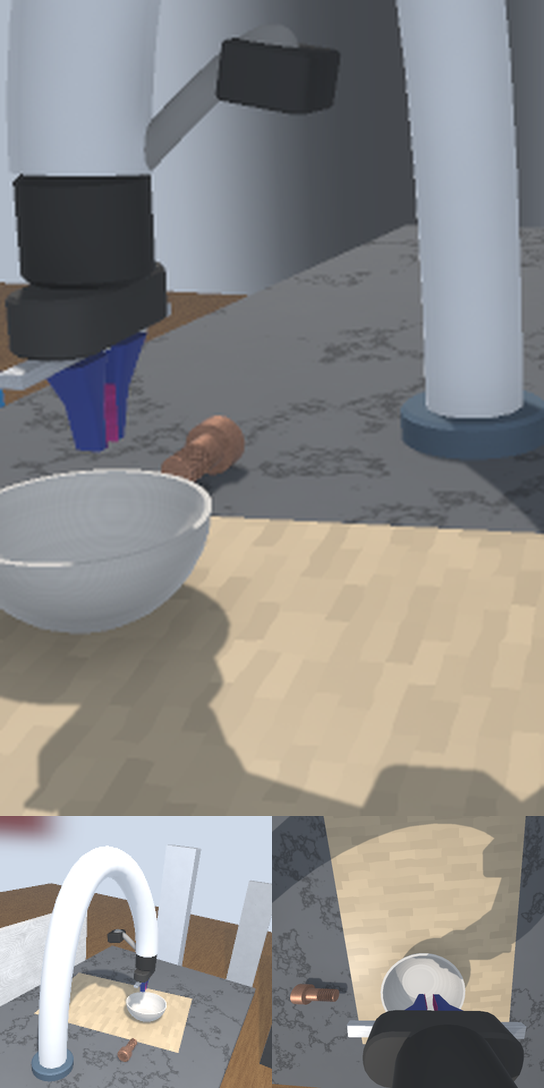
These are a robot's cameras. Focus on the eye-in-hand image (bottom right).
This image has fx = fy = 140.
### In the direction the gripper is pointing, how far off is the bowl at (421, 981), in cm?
7.7 cm

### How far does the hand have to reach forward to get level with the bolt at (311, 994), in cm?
5.5 cm

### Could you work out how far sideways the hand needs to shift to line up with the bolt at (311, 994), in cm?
17.2 cm to the left

